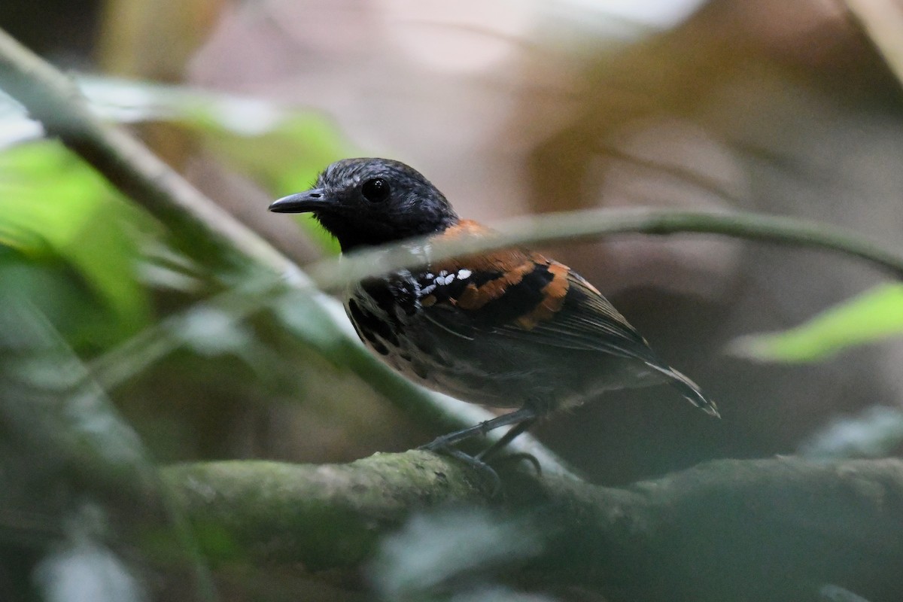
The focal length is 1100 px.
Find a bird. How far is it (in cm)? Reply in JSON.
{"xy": [475, 309], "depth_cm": 22.8}
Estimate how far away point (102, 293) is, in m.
0.249
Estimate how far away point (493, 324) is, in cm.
22.9
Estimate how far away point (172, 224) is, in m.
0.280
